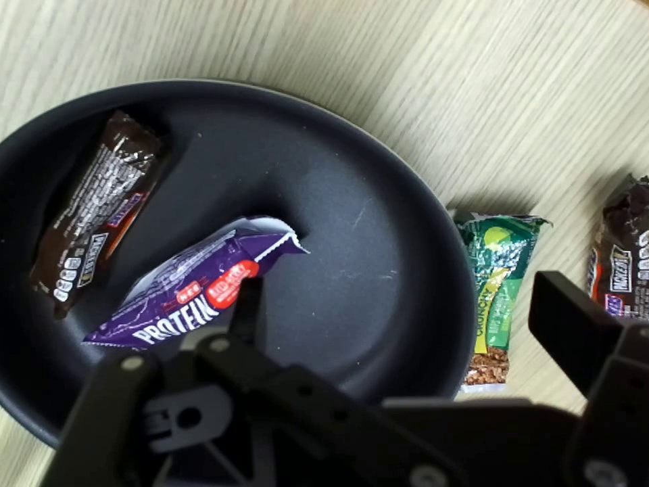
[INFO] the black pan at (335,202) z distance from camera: 28.9 cm
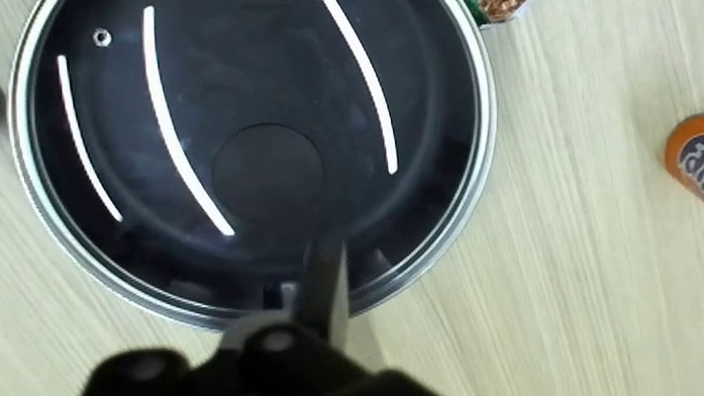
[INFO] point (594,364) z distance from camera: 63.6 cm
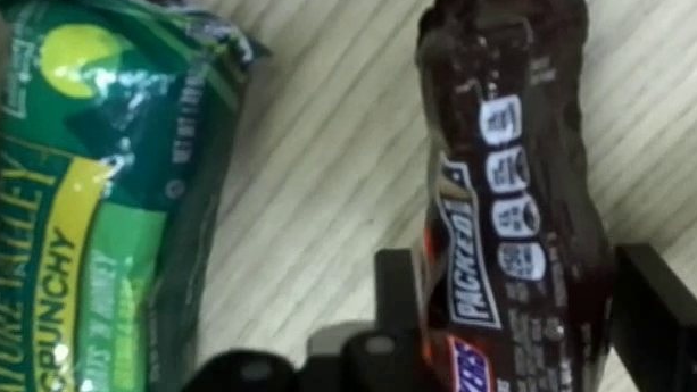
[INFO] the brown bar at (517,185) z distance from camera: 14.1 cm
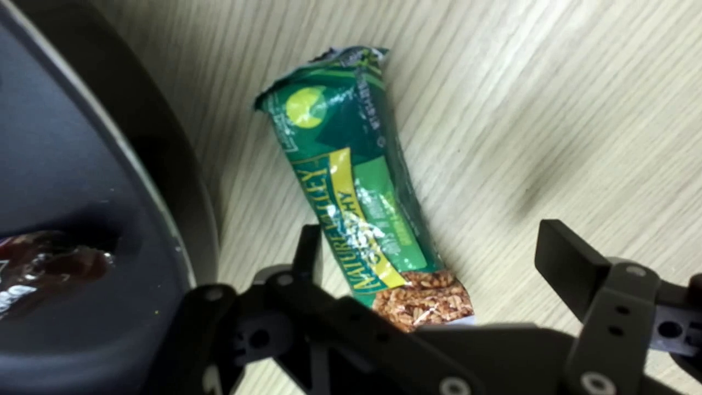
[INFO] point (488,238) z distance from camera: 18.7 cm
